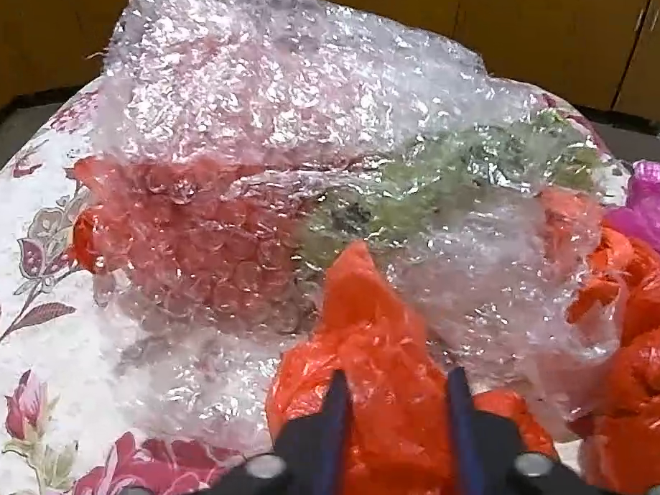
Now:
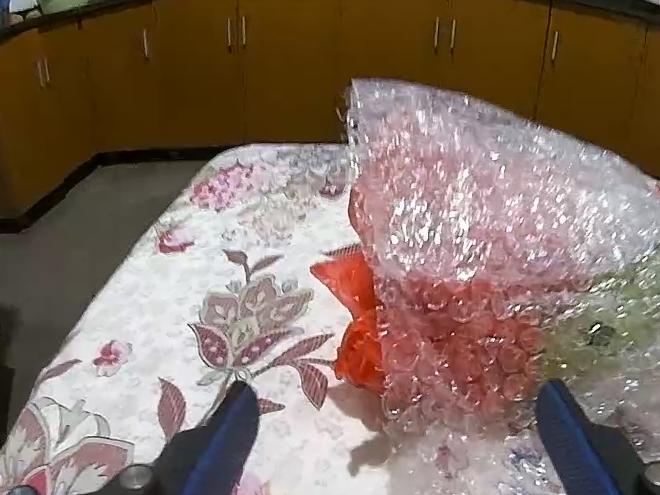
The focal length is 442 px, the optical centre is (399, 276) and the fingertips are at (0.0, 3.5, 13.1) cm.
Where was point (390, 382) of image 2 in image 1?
[103, 266]
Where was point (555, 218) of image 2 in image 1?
[323, 95]
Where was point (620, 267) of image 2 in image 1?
[389, 145]
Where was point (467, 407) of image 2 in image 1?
[195, 297]
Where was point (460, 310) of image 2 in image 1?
[180, 191]
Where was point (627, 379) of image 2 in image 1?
[386, 273]
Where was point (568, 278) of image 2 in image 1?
[319, 156]
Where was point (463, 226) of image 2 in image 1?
[206, 107]
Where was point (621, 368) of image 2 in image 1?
[376, 259]
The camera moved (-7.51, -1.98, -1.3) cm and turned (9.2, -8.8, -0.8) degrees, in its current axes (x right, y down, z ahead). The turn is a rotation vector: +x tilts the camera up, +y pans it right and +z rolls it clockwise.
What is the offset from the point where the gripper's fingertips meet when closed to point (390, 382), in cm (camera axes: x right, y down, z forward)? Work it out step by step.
Same point in image 1: (103, 266)
Lens distortion: too large to triangulate
Depth ≈ 14.5 cm
Right of the camera = (x - centre x) × depth / focal length = (390 - 399) × 14.5 / 442 = -0.3 cm
Down from the camera = (y - centre y) × depth / focal length = (382 - 276) × 14.5 / 442 = 3.5 cm
Offset = (right, down, depth) - fingertips = (-0.3, 3.5, 14.5) - (0.0, 3.5, 13.1) = (-0.3, 0.0, 1.4) cm
Would the fingertips close on that exact spot? maybe
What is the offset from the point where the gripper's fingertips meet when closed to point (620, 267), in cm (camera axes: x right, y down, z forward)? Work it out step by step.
Same point in image 1: (389, 145)
Lens distortion: too large to triangulate
Depth ≈ 17.9 cm
Right of the camera ≈ 9.8 cm
Down from the camera ≈ -0.4 cm
Offset = (right, down, depth) - fingertips = (9.8, -0.4, 17.9) - (0.0, 3.5, 13.1) = (9.8, -3.9, 4.8) cm
Would the fingertips close on that exact spot? no
